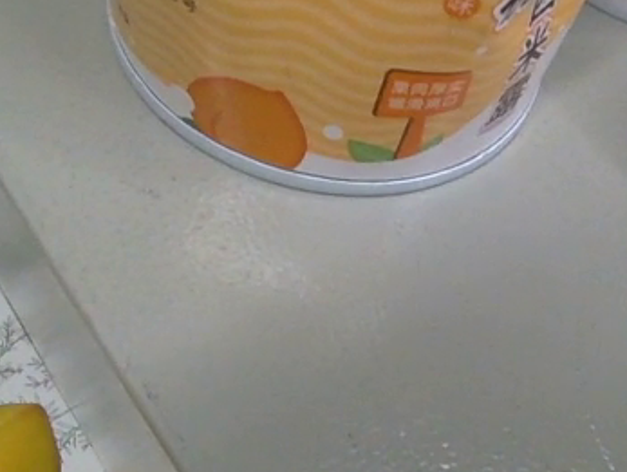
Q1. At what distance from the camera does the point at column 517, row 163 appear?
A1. Approximately 4.4 in

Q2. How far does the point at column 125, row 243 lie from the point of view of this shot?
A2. Approximately 3.7 in

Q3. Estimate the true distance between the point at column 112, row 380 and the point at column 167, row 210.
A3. Approximately 0.9 in

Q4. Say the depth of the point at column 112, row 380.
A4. Approximately 3.6 in

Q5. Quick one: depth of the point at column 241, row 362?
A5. Approximately 3.5 in

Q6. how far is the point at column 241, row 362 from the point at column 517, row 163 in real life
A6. Approximately 2.1 in

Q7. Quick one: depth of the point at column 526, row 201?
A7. Approximately 4.2 in

